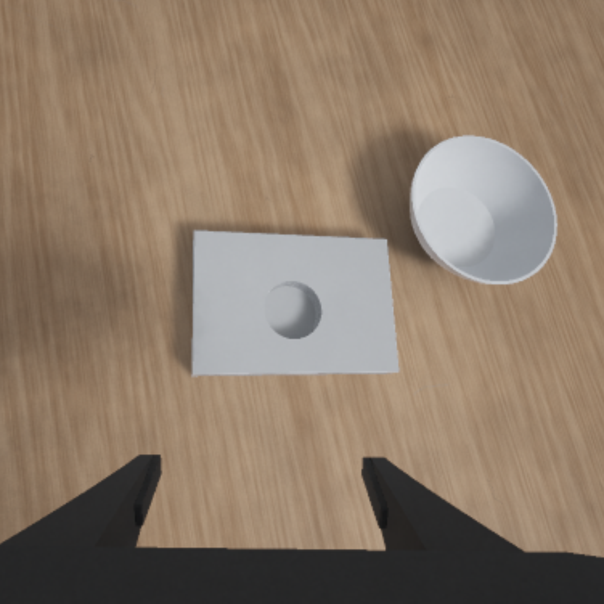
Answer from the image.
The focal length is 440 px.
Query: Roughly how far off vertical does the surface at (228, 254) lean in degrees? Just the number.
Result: 90
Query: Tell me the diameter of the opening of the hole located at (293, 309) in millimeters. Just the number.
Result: 29
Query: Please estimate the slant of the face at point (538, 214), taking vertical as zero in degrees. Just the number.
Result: 25
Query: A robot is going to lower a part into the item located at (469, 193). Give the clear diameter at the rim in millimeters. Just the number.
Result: 80
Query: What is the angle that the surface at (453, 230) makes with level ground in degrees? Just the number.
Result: 0
